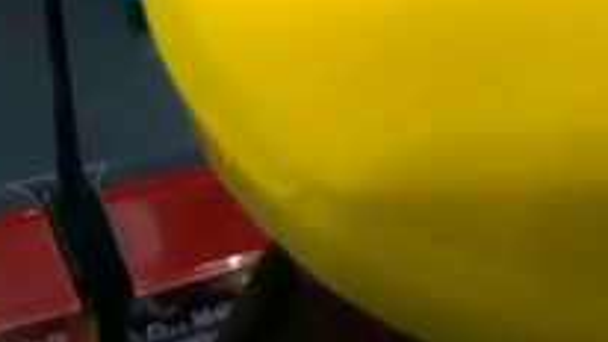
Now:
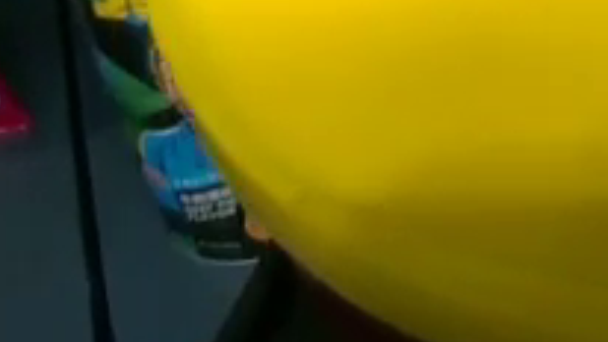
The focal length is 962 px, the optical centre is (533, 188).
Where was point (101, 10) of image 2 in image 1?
out of view
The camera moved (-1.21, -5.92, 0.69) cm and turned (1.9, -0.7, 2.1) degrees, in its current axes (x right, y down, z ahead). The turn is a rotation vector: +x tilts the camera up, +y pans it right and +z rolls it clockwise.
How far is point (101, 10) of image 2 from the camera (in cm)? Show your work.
Match in image 1: out of view, so can't triangulate
Depth by eye ≈ 27.8 cm
